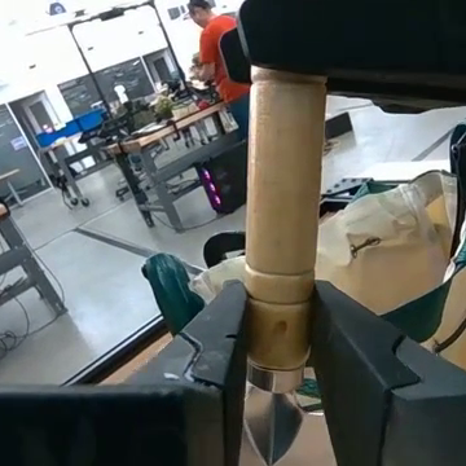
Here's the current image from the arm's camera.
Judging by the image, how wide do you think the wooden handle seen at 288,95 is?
0.017 m

